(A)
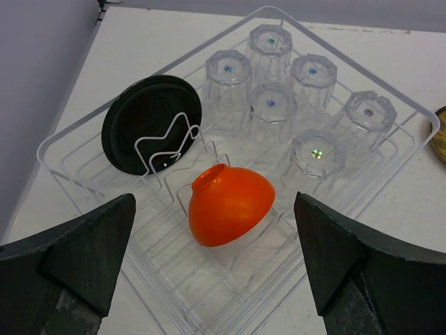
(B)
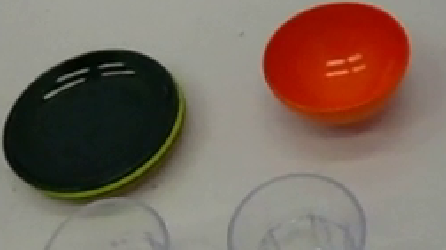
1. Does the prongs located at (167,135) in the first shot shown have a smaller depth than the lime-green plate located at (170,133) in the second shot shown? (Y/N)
Y.
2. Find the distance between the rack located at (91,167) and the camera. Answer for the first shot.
16.8 inches.
